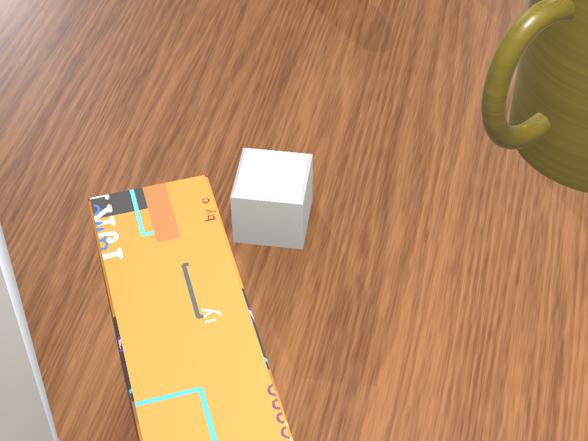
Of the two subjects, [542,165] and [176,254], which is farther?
[542,165]

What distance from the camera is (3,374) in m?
0.29

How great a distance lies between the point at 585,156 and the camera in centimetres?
47.4

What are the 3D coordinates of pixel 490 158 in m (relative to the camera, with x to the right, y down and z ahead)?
(0.088, -0.028, 0.503)

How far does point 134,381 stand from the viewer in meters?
0.31

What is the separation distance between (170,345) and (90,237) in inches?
6.57

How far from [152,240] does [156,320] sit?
3.1 centimetres

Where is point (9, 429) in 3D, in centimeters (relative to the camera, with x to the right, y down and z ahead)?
(-7.9, 5.8, 31.1)

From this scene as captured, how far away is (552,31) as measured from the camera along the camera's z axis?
1.470ft

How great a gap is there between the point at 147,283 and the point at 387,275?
0.15 metres

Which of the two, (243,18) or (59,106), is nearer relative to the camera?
(59,106)

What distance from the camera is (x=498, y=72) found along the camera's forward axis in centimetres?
43.1

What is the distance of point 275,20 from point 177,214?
0.25m

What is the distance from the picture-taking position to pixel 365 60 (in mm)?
551

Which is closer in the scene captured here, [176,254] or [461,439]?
[176,254]

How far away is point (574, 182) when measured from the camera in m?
0.49

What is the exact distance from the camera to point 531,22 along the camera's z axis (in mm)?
423
